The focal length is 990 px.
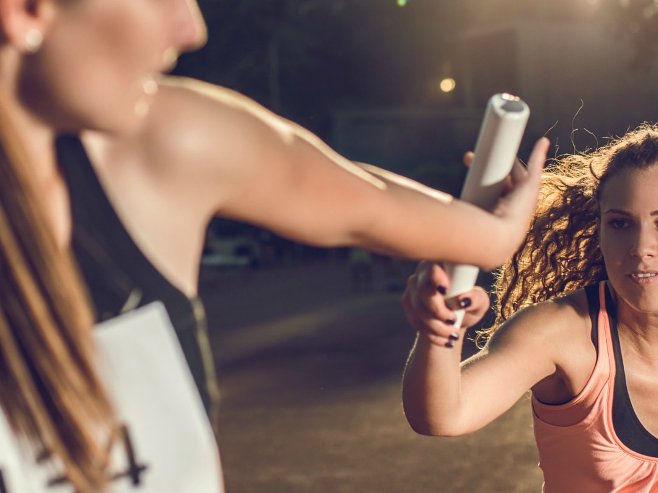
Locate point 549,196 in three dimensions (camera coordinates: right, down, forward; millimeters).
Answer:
(733, -165, 3268)

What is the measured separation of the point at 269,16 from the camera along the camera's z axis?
31269 mm

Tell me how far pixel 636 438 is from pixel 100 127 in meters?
1.85

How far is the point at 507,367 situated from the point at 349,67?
105 feet

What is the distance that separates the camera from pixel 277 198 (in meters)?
1.31

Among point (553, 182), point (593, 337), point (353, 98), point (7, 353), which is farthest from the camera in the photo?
point (353, 98)

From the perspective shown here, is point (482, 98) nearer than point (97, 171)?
No

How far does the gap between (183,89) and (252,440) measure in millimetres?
6124

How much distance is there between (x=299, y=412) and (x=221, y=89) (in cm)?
693

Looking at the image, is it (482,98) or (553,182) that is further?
(482,98)

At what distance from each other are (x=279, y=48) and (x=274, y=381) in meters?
23.0

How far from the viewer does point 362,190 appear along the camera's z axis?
1347mm

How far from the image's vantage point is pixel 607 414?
2.49m

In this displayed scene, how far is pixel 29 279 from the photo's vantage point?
1.02 metres

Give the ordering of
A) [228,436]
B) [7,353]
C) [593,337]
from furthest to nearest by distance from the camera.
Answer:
[228,436] > [593,337] > [7,353]

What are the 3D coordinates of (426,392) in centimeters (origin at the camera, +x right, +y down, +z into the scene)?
(21, 31, 213)

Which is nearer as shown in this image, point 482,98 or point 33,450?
point 33,450

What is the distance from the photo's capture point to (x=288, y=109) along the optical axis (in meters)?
33.7

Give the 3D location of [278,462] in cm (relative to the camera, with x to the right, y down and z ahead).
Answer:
(-34, 143, 657)

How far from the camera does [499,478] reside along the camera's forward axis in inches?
238

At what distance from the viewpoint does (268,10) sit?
31174 mm

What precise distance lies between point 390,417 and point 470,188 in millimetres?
6305

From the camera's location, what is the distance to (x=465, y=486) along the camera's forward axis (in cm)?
592
